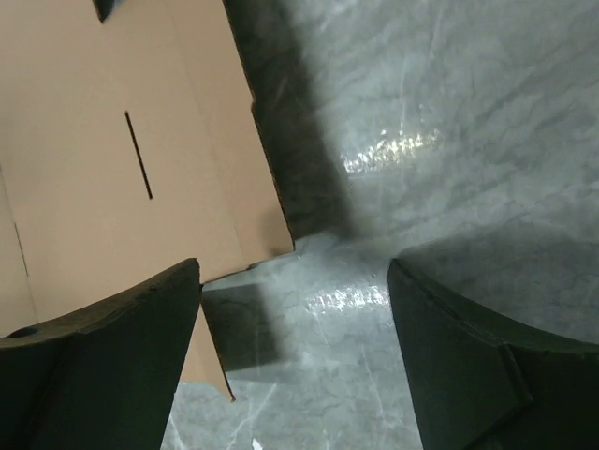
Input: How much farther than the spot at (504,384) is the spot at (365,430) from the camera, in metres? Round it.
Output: The spot at (365,430) sits 0.11 m further back.
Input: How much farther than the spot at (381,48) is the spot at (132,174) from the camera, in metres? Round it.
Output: The spot at (132,174) sits 0.11 m further back.
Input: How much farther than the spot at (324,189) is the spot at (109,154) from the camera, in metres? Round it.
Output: The spot at (109,154) sits 0.10 m further back.
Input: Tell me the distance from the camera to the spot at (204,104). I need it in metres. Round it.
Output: Roughly 0.20 m.
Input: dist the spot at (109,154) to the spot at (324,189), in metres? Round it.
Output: approx 0.19 m
